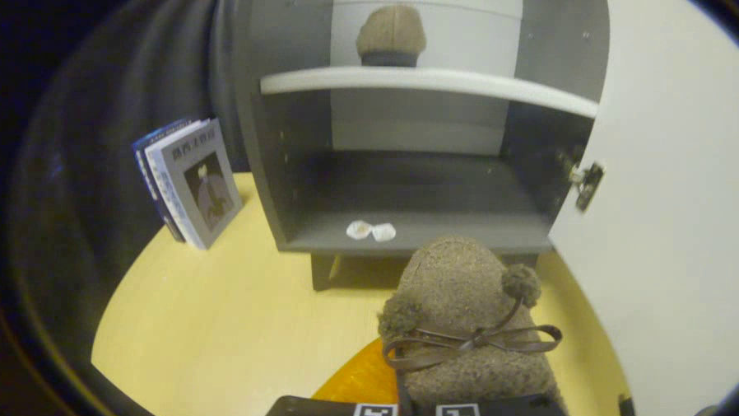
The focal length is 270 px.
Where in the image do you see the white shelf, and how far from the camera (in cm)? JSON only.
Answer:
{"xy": [425, 81], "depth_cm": 19.7}

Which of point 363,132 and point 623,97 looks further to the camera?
point 363,132

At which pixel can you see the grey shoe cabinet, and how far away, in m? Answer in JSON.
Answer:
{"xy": [425, 127], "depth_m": 0.502}

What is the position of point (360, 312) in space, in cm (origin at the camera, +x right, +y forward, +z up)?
(-1.6, 34.8, -16.4)

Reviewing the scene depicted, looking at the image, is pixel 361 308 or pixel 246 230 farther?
pixel 246 230

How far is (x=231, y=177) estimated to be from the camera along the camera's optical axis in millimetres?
540

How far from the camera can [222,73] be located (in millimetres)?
633

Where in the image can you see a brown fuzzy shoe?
(471, 316)

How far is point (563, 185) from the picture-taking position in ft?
0.894

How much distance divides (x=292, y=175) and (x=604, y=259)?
14.09 inches

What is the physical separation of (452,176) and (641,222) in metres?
0.311

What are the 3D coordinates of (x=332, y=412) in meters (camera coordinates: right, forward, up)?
(-0.015, 0.058, -0.069)

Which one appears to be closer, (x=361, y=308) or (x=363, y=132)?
(x=361, y=308)

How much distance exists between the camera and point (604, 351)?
22.3 cm

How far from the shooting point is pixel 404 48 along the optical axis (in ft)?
0.666

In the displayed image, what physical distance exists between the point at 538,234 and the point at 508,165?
8.96 inches

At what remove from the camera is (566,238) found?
0.822 ft

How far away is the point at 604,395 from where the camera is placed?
6.32 inches

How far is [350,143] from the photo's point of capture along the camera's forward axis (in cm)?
53.1

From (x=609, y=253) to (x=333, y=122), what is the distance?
50.2 cm

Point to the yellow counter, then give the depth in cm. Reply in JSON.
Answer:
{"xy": [229, 333], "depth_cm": 32.0}
